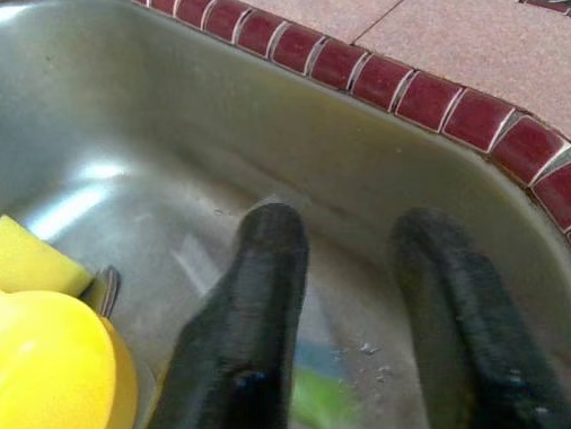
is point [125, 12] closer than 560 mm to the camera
Yes.
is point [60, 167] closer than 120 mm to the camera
No.
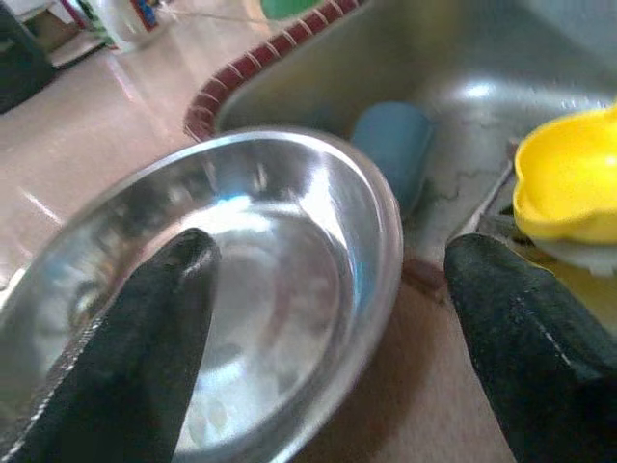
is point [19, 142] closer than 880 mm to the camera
Yes.
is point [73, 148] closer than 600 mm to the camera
Yes.
